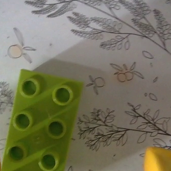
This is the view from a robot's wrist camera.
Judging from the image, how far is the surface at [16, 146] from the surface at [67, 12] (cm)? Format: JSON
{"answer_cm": 8}
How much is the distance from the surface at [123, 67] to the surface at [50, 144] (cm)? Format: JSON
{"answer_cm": 6}
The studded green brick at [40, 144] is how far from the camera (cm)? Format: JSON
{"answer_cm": 9}
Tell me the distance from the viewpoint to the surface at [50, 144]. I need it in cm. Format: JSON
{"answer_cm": 9}
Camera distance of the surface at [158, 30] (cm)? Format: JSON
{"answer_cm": 11}
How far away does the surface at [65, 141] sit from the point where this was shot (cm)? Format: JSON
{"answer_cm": 10}
